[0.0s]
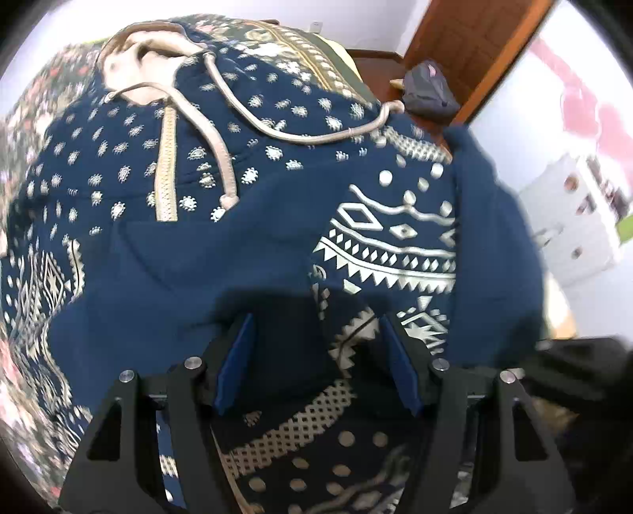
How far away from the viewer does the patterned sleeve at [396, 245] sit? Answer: 0.127 metres
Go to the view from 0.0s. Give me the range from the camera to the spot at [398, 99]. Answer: 1.216 metres
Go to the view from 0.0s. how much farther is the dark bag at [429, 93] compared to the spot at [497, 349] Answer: 0.925 metres
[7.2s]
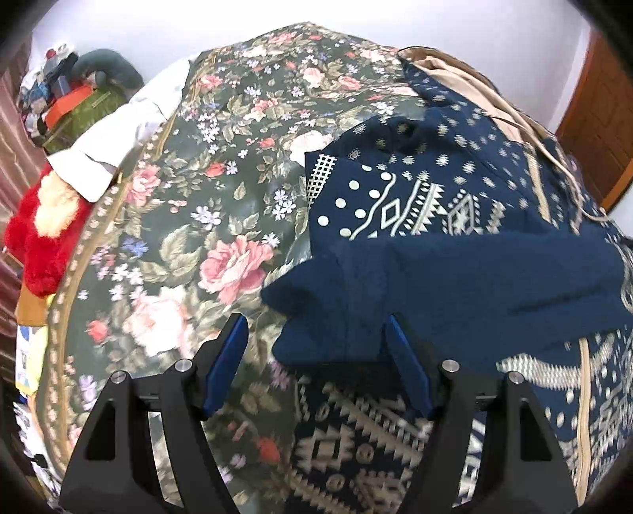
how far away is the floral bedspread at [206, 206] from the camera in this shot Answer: 0.212 metres
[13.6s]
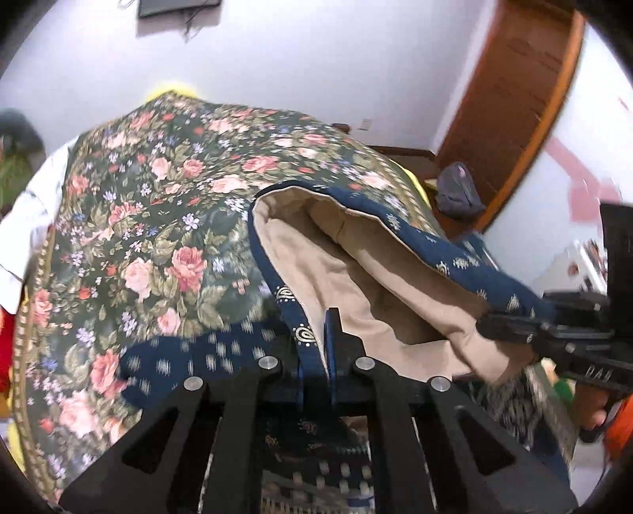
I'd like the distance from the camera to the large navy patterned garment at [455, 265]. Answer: 0.130 metres
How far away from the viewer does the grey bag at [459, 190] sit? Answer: 1.359 metres
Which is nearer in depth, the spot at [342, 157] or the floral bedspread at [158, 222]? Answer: The floral bedspread at [158, 222]
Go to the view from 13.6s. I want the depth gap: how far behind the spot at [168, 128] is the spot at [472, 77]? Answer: 0.905 metres
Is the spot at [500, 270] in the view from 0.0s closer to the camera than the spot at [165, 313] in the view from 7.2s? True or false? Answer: True
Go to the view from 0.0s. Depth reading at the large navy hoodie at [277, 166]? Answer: 0.152 metres
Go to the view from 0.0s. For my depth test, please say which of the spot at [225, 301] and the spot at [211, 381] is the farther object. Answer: The spot at [225, 301]
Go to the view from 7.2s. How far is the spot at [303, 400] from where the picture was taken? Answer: 0.140 metres
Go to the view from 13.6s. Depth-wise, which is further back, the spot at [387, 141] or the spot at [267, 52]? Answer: The spot at [387, 141]
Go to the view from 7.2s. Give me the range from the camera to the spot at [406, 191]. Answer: 0.181 metres
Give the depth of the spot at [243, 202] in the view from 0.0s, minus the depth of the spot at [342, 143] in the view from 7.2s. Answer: -0.075 metres
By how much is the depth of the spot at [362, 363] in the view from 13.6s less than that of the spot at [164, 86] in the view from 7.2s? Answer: 0.282 metres
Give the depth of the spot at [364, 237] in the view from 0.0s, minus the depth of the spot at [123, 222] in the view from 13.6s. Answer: -0.150 metres
